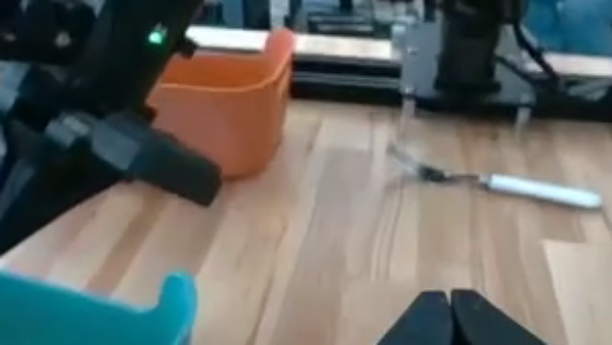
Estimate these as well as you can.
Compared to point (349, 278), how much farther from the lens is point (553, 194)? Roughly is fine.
about 3 inches
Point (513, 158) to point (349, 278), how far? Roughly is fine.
about 8 inches
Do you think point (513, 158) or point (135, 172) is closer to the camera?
point (135, 172)
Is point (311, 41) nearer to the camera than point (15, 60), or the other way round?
point (15, 60)
